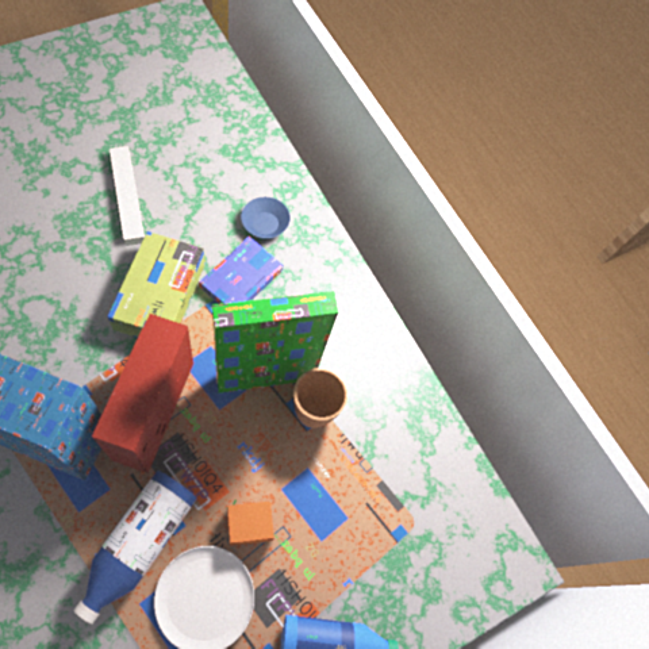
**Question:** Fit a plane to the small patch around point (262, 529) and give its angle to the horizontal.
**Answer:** 0°

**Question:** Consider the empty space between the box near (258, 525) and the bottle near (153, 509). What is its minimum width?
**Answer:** 4.5 cm

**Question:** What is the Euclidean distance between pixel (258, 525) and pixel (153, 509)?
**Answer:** 14.6 cm

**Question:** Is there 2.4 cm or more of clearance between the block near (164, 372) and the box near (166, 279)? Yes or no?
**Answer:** no

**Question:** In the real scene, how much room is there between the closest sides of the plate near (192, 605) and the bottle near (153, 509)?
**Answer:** 2.2 cm

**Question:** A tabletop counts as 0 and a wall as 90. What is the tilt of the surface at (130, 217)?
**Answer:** 0°

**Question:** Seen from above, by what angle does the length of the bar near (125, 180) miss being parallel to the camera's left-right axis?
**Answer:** 75°

